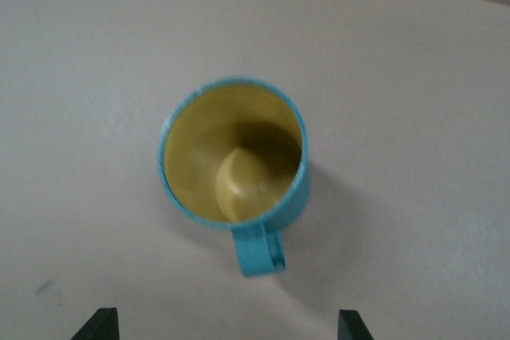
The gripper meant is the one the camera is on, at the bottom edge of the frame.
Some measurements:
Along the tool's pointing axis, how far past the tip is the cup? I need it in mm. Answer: 134 millimeters
